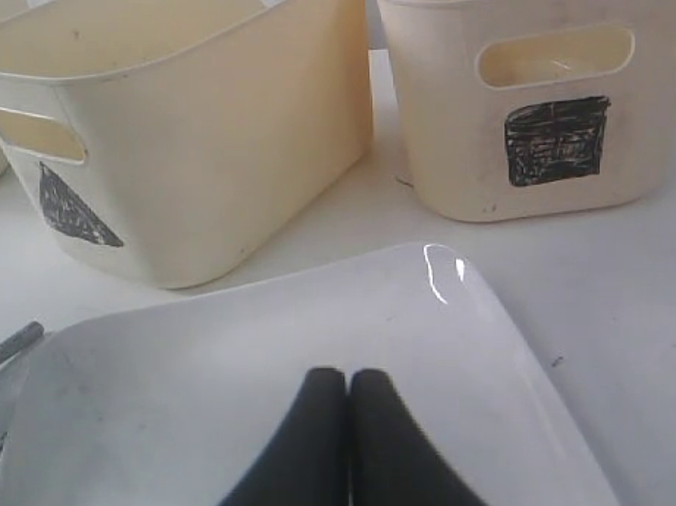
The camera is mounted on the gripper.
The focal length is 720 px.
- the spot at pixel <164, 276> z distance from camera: 398 mm.
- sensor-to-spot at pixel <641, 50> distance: 325 mm.
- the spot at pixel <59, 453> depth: 313 mm.
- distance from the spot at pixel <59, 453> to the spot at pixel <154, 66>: 171 mm.
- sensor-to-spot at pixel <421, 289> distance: 359 mm.
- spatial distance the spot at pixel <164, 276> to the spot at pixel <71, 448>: 110 mm.
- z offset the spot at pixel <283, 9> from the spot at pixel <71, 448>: 50 mm.
